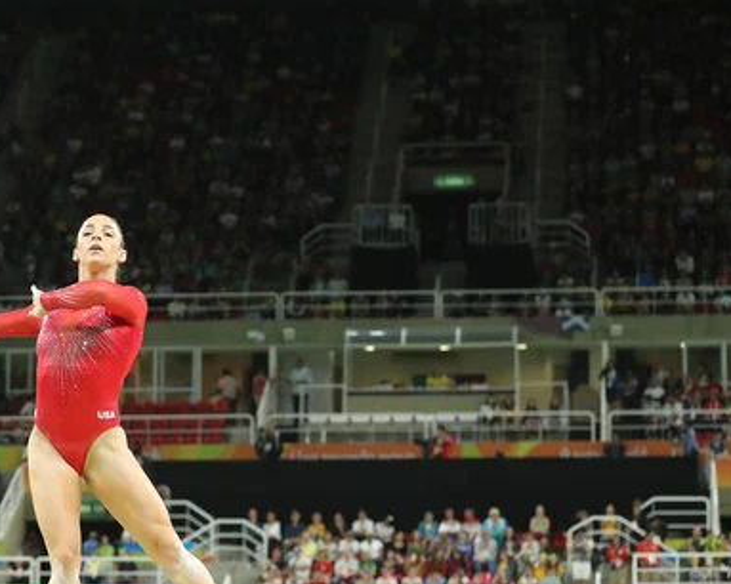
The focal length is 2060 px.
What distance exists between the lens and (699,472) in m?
32.5

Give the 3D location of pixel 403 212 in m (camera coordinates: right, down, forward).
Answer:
(0.75, -1.55, 40.33)

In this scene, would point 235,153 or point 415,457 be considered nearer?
point 415,457

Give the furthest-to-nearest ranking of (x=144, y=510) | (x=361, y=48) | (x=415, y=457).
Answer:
(x=361, y=48) > (x=415, y=457) > (x=144, y=510)

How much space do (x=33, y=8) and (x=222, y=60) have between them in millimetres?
5317

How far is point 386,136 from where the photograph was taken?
43902 mm

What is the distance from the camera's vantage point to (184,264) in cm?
3994

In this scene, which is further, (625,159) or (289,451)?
(625,159)

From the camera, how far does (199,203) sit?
41.8 m

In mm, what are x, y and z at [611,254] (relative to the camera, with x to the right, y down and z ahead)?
(4637, -700, 38994)

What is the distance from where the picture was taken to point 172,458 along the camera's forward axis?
34.1 metres

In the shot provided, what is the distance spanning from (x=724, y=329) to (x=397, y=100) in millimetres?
10727

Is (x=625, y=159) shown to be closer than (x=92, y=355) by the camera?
No

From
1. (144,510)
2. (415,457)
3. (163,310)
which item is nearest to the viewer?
(144,510)

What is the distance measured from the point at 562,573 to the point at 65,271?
14744 millimetres

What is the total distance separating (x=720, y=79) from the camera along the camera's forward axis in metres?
43.4

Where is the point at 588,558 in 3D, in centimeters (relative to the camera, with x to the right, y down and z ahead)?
(318, 380, 2943)

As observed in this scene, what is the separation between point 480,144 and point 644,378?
7.59 metres

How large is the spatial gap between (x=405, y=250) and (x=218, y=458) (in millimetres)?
6771

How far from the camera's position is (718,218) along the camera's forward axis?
39.4 metres

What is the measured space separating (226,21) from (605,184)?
429 inches

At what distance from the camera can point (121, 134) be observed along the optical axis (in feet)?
144

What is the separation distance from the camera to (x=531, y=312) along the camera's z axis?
3789cm
